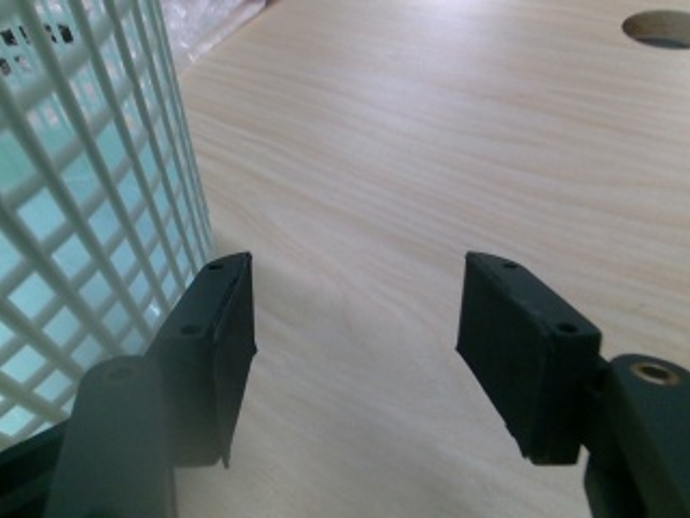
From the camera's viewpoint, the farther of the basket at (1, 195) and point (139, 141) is point (139, 141).
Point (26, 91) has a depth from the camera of 2.6 inches.
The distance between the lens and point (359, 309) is 7.1 inches.
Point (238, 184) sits 9.1 inches from the camera.
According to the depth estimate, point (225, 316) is 3.1 inches from the camera.
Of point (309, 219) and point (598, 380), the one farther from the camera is point (309, 219).
